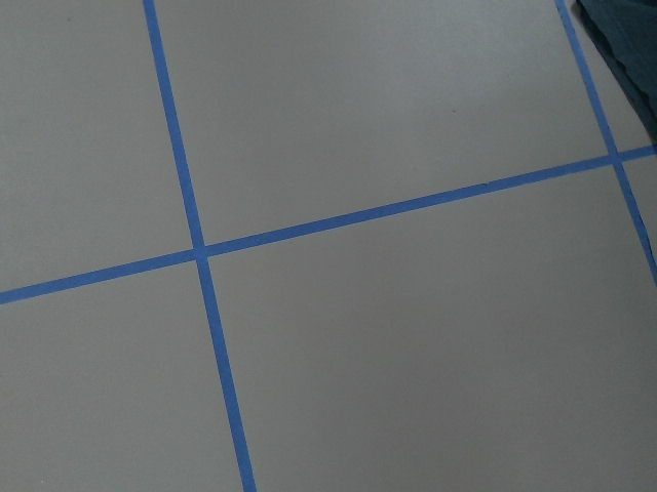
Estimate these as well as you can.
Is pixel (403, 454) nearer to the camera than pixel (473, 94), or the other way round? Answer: Closer: pixel (403, 454)
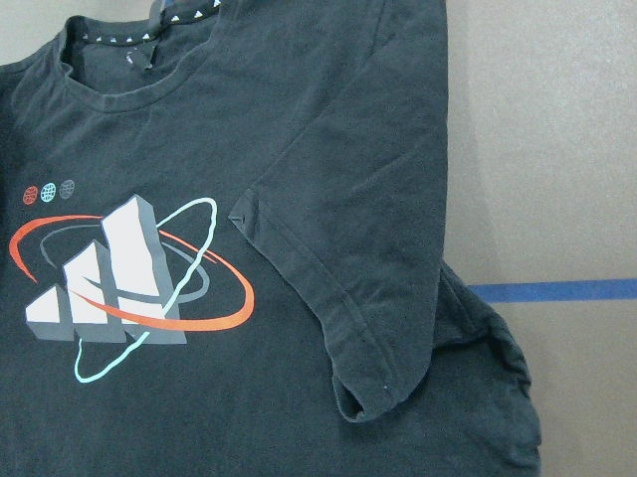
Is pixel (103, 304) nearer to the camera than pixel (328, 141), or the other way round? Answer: Closer: pixel (328, 141)
